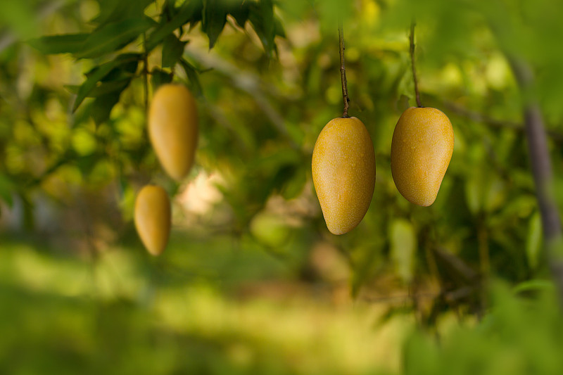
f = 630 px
The range from the camera to the ripe mango at (x=344, y=173) is twenty-nine inches.
The blurred mango at (x=153, y=218) and the surface at (x=170, y=155) sit about six inches from each other.
The distance separating the ripe mango at (x=344, y=173) and the thin stem at (x=343, y=71) is roughly five inches.
Looking at the thin stem at (x=343, y=71) and the blurred mango at (x=153, y=218), the one further back is the blurred mango.
From the look of it, the surface at (x=337, y=169) is twenty-nine inches from the camera.
